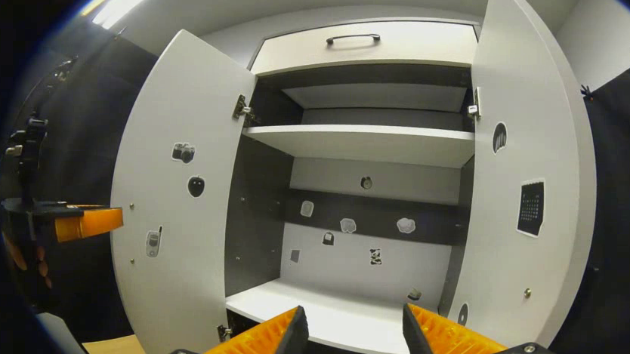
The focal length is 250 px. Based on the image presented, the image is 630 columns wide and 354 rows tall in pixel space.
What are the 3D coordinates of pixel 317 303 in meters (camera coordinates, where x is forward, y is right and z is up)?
(0.262, -0.002, -0.175)

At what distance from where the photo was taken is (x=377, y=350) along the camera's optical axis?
0.526ft

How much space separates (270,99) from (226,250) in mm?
221

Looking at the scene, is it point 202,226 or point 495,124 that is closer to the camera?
point 495,124

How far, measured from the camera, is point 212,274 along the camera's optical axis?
0.235 meters

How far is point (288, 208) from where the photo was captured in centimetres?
34.9

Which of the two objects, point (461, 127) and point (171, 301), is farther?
point (461, 127)

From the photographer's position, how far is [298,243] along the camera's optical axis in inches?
13.10

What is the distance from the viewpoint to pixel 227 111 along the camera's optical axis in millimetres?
248

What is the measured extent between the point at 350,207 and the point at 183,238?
20.6 cm

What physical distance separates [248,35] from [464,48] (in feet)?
1.756

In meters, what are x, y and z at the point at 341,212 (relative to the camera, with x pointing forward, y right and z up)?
(0.311, 0.035, -0.053)

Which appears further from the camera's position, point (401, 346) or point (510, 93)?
point (401, 346)

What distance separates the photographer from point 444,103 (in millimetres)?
250

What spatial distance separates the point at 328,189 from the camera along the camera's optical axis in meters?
0.326

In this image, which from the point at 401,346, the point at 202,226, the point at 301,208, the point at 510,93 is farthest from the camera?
the point at 301,208

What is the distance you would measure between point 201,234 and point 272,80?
21.9cm

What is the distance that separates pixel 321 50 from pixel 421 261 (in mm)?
304

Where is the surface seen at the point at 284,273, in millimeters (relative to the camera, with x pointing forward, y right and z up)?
(336, -50, -163)

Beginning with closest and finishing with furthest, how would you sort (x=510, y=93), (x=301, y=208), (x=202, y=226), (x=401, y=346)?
(x=510, y=93), (x=401, y=346), (x=202, y=226), (x=301, y=208)

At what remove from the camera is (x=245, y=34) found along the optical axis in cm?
52.1

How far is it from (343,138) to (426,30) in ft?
0.533

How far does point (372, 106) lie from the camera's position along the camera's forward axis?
0.312 m
